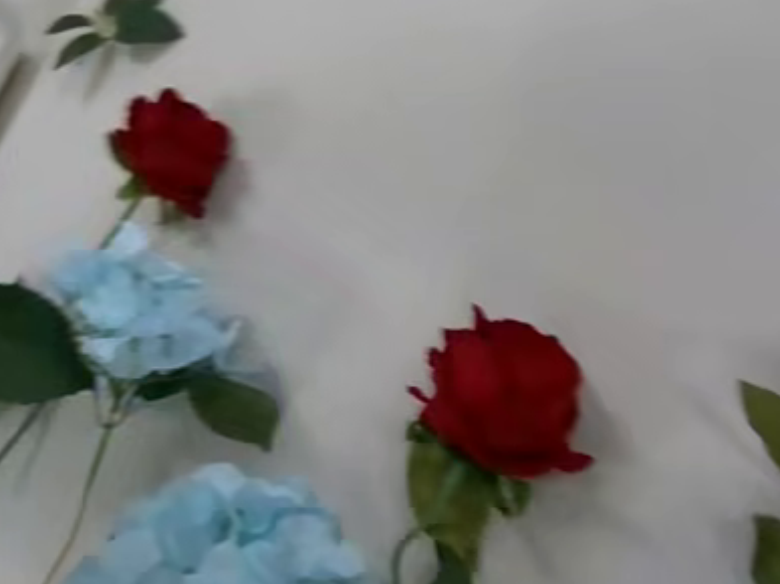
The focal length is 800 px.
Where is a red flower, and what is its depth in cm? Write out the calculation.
Pixel: (504, 397)
Edge pixels: (427, 357), (571, 429)
Size in pixels = √((571 − 427)² + (429 − 357)²) = 161 px
True size ≈ 7.3 cm
Distance = focal length × true size / size in pixels = 800 × 7.3 / 161 = 36.3 cm
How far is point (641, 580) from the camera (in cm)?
34.1
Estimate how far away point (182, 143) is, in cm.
53.1
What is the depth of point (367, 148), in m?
0.51
